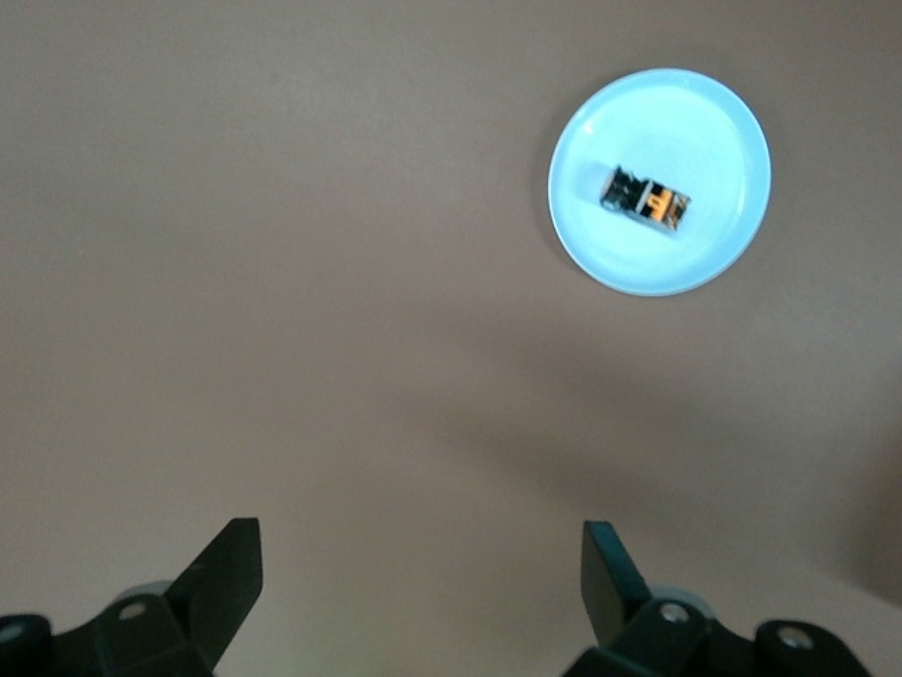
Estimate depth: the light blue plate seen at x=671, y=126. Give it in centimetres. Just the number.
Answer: 46.8
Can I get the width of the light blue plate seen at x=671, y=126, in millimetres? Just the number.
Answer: 186
